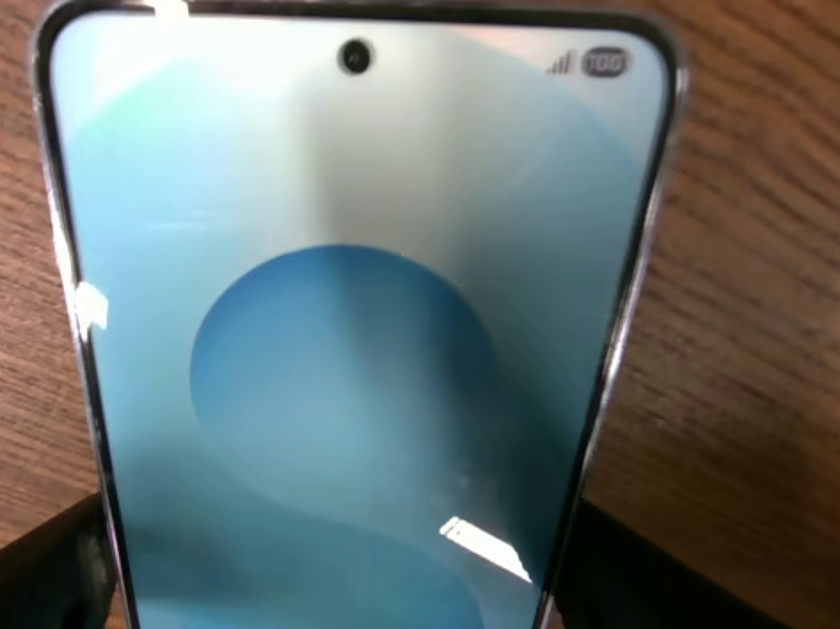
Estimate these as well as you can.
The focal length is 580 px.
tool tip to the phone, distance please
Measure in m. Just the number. 0.058
